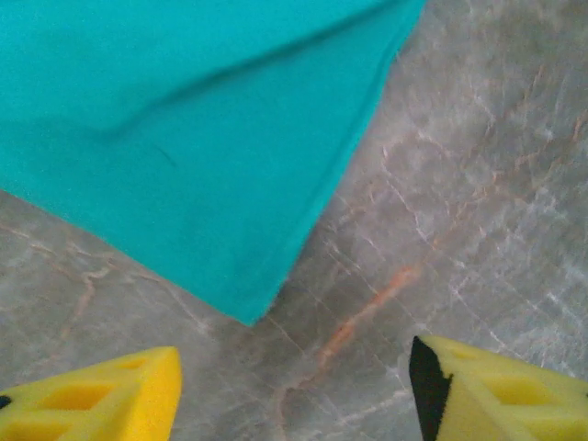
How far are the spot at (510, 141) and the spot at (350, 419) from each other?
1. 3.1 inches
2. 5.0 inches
2

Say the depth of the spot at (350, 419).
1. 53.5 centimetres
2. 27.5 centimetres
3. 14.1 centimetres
3

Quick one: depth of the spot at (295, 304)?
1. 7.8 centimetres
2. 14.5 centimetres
2

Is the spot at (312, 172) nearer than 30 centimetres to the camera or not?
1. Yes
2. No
1

